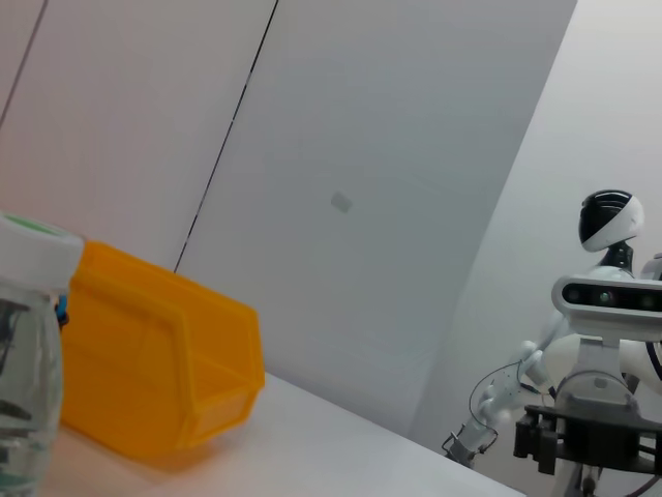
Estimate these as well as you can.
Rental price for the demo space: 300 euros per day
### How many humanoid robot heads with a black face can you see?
Just one

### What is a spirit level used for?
A spirit level is used to check whether a surface is perfectly horizontal or vertical.

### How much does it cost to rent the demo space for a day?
Renting the demo space costs 300 euros per day.

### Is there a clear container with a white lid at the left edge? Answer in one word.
Yes

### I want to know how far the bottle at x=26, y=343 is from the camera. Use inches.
8.2 in, roughly.

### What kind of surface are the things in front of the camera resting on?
They are resting on a plain white tabletop.

